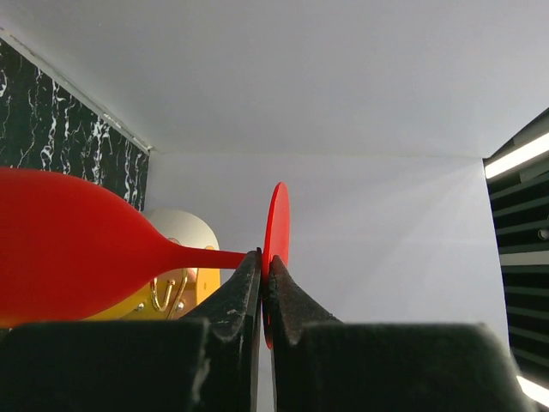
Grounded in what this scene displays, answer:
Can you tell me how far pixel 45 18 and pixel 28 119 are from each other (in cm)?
15.2

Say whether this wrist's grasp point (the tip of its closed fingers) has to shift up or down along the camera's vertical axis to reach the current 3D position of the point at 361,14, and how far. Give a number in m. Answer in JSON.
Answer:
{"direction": "up", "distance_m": 0.302}

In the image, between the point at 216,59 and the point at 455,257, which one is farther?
the point at 455,257

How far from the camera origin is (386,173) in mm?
940

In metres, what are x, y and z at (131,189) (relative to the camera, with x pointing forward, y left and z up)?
(0.859, 0.351, 0.049)

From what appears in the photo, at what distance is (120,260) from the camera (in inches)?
5.98

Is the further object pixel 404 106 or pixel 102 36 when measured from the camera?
pixel 404 106

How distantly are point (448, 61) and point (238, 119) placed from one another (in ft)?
1.474

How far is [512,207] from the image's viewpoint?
238.4 cm

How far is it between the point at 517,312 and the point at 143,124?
2.497 meters

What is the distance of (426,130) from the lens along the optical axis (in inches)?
31.70

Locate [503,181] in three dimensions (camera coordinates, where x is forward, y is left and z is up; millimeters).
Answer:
(2504, -1773, 202)

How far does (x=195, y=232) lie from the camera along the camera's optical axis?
680 millimetres

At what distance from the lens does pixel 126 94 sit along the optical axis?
2.290 feet

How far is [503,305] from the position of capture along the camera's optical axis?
0.826 meters

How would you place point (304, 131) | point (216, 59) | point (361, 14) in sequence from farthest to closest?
point (304, 131) > point (216, 59) > point (361, 14)

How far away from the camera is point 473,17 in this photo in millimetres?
485

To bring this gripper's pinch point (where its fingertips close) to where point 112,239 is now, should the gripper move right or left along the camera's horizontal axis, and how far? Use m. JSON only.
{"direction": "left", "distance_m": 0.069}

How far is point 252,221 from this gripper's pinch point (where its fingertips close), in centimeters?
80.2

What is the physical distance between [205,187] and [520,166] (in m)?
2.383

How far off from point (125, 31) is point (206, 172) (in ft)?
1.717

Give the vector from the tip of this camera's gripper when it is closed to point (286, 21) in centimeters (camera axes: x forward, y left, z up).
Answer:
(35.4, -3.0, 30.0)

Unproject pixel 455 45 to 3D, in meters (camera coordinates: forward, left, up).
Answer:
(0.537, -0.304, 0.264)

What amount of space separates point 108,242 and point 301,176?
0.838 meters

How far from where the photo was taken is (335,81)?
64.6 cm

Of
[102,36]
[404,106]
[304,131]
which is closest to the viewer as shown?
[102,36]

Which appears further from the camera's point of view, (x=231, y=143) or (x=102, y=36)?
(x=231, y=143)
